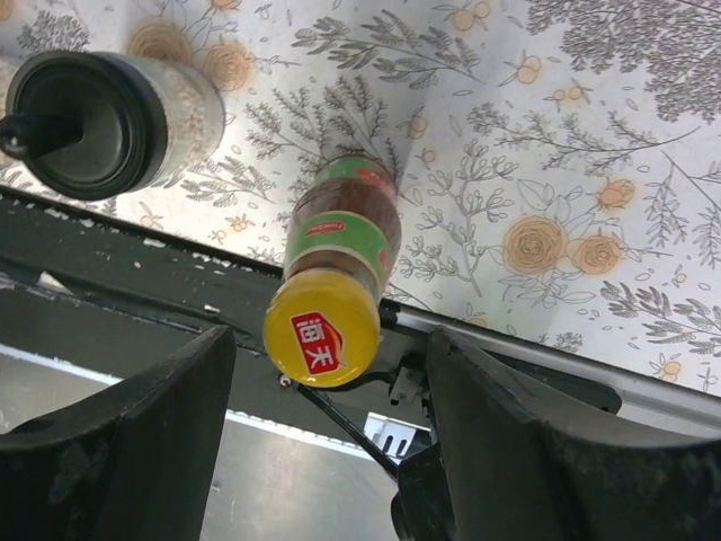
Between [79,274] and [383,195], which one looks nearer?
[383,195]

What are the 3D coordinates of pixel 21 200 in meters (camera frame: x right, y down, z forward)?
(-0.235, -0.049, 0.322)

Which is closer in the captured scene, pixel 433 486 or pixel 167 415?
pixel 167 415

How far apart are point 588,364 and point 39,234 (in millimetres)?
398

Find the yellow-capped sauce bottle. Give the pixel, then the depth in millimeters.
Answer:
(339, 242), 164 millimeters

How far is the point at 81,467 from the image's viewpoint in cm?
6.1

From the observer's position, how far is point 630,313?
335mm

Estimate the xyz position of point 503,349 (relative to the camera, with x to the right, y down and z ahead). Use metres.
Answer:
(0.099, 0.056, 0.347)

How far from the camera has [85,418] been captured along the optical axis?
76 mm

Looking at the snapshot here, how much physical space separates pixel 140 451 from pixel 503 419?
6.1 centimetres

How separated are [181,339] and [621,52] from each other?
334 mm

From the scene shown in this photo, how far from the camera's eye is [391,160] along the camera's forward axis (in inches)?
12.01

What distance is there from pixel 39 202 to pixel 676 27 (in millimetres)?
406

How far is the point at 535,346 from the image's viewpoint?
0.347 m

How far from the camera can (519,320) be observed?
1.115 feet

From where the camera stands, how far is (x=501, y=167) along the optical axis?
30.4 cm

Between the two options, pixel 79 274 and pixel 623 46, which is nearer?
pixel 623 46

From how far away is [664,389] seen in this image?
0.354 metres
